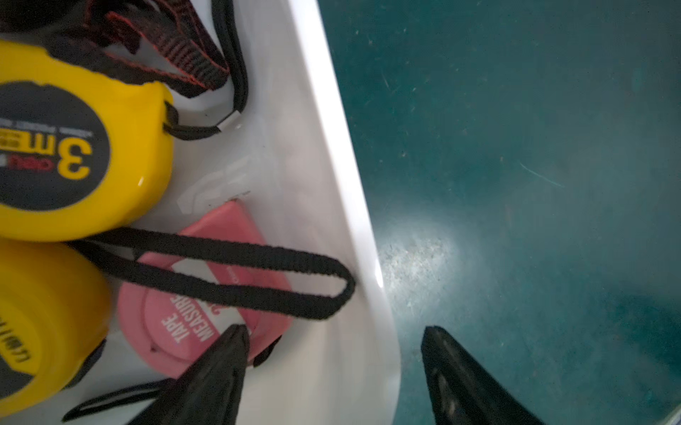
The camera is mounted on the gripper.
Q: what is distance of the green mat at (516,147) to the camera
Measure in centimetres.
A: 14.8 cm.
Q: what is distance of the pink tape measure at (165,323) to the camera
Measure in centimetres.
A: 8.7 cm.
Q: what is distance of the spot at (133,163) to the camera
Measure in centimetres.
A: 7.6 cm.
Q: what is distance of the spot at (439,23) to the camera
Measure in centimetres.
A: 12.3 cm.
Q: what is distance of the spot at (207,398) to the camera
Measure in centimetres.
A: 7.0 cm.
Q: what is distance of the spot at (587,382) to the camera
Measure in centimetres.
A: 20.4 cm.
